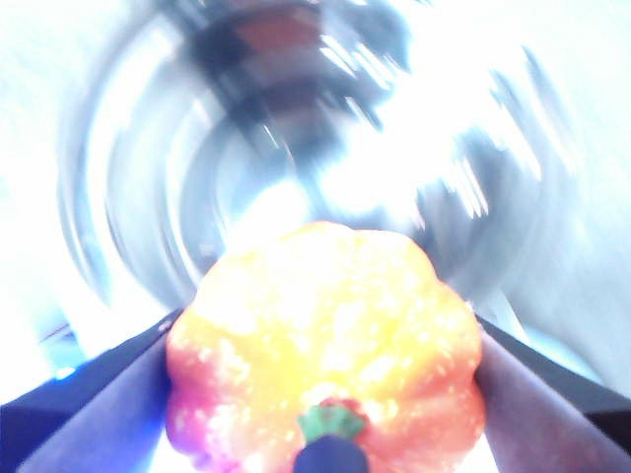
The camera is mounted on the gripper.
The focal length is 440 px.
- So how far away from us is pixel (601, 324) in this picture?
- ~32.5 centimetres
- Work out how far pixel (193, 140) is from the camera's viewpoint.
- ~28.9 centimetres
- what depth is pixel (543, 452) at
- ~9.4 centimetres
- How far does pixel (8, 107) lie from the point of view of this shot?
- ~30.2 centimetres
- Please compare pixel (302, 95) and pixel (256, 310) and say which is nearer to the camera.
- Pixel (256, 310)
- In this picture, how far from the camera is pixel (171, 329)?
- ~11.5 centimetres
